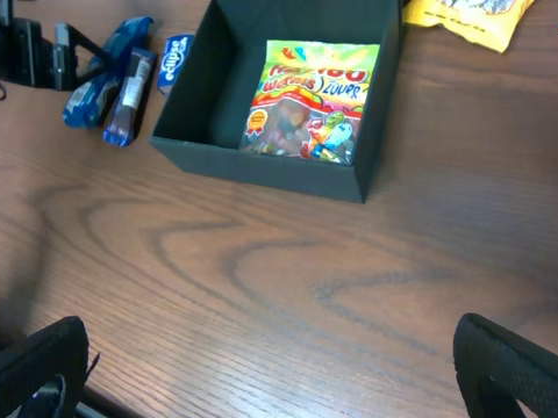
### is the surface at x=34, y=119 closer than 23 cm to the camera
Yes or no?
no

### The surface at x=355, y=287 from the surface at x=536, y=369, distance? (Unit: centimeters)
It's about 26.6 cm.

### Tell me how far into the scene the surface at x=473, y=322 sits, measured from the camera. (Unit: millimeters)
Its depth is about 88 mm.

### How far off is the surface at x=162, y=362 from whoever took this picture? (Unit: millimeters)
It's about 356 mm away.

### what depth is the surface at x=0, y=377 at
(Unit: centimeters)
Close to 6.6 cm.

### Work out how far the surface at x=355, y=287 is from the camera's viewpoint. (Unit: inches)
Around 13.0 in.

